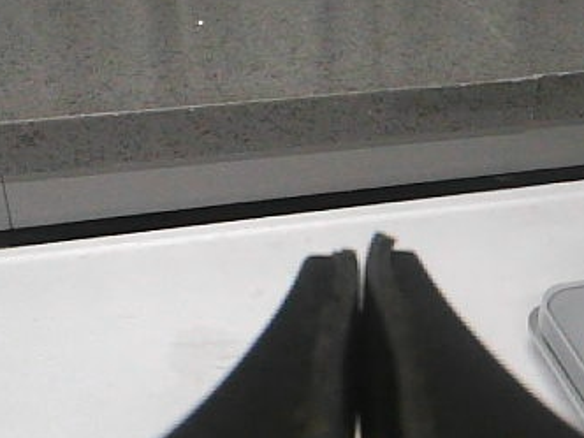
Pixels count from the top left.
Which sits further from the lens, the spot at (542, 319) or the spot at (164, 254)? Reply in plain English. Answer: Comparing how far the spot at (164, 254) and the spot at (542, 319) are from the camera, the farther is the spot at (164, 254).
Say the depth of the spot at (310, 65). Reply in plain English. Answer: The distance from the camera to the spot at (310, 65) comes out to 62.5 cm.
Please determine how far apart the spot at (310, 65) and the spot at (574, 55) are. Reply in plain English. Answer: The actual distance between the spot at (310, 65) and the spot at (574, 55) is close to 20.0 cm.
Estimate the camera's range to the spot at (173, 201). Reply in plain English. Answer: The distance between the lens and the spot at (173, 201) is 62.3 cm.
Estimate, in the real 3D scene, the distance from the spot at (125, 102) to the spot at (164, 254). Reply in plain English. Answer: A string stretched from the spot at (125, 102) to the spot at (164, 254) would measure 10.6 cm.
Estimate the distance from the camera to the spot at (29, 122). Reply in plain English. Answer: The spot at (29, 122) sits 56.6 cm from the camera.
Compute the norm of the vector from the spot at (542, 319) to the spot at (173, 201). Reply in plain English. Answer: The spot at (173, 201) lies at a distance from the spot at (542, 319) of about 27.2 cm.
